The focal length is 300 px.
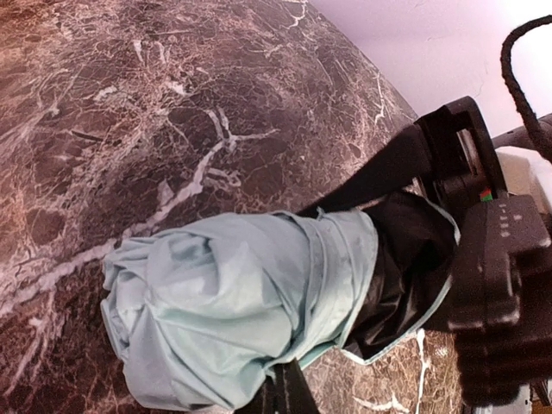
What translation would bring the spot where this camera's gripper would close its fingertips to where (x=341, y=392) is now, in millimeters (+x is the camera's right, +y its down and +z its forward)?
(41, 54, 55)

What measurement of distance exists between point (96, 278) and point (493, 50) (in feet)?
2.167

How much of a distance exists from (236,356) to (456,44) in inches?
24.07

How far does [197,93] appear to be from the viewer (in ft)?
0.582

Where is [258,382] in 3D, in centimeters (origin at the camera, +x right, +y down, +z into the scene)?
(-0.3, 4.7, 7.1)

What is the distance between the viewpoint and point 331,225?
10.7 centimetres

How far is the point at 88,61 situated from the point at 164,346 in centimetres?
16.2

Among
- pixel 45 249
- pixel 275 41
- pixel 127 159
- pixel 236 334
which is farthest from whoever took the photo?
pixel 275 41

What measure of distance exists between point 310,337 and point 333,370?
0.286ft

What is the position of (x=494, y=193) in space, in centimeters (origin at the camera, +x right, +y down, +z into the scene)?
(9.3, -0.6, 9.8)

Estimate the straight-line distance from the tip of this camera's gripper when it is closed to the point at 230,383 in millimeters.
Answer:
31

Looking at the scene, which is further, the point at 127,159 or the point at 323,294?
the point at 127,159

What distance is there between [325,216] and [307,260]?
26 mm

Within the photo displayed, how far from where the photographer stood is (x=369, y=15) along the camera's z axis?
454 mm

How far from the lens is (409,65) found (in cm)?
48.9

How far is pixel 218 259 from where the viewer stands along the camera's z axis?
7.6cm

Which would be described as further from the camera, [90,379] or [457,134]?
[457,134]

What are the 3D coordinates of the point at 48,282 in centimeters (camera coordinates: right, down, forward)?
(-8.5, 2.9, 9.1)

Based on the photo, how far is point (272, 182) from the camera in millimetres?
183

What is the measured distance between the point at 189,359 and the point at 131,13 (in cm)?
22.8

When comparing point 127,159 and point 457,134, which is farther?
point 127,159

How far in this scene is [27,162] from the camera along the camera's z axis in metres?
0.100

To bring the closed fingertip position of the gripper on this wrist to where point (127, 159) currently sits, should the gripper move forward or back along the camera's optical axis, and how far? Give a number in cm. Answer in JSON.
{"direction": "forward", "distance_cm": 4.0}

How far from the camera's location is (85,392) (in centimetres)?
8.1

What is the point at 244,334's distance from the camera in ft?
0.236

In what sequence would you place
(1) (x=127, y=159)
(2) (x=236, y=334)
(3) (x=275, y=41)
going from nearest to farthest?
(2) (x=236, y=334) → (1) (x=127, y=159) → (3) (x=275, y=41)

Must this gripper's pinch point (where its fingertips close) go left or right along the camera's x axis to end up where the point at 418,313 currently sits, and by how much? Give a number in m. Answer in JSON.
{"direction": "right", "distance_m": 0.057}
